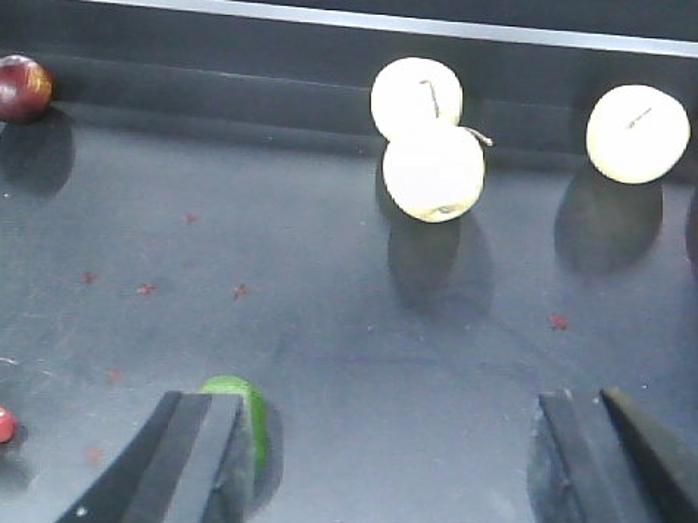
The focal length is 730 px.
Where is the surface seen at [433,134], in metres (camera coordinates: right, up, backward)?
(0.067, 0.101, -0.572)

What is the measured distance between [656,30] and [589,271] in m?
0.325

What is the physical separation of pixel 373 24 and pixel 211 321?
1.067 feet

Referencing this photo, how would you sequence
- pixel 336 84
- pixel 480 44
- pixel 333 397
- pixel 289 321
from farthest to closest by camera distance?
pixel 336 84 > pixel 480 44 > pixel 289 321 > pixel 333 397

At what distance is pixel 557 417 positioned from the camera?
10.3 centimetres

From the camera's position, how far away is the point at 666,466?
0.086 metres

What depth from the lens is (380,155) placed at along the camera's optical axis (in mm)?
668

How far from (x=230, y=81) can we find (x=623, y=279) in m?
0.430

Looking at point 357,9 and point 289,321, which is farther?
point 357,9

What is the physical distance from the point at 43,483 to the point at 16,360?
0.339 feet

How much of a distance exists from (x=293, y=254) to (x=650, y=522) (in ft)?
1.699

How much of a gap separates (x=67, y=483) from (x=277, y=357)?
0.155 metres

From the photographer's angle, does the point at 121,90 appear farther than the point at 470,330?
Yes

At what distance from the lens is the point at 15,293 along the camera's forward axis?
578 millimetres

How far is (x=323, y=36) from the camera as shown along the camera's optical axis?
698 millimetres

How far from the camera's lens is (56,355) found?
1.770 feet

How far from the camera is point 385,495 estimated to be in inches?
18.10

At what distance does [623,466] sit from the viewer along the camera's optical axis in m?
0.093

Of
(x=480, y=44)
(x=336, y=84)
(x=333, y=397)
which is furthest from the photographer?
(x=336, y=84)

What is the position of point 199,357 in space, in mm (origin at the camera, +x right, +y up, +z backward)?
(-107, -69, -533)

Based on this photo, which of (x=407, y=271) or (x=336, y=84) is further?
(x=336, y=84)

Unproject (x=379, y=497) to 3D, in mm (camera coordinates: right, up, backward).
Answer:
(19, -148, -459)

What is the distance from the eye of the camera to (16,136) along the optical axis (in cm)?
70.0
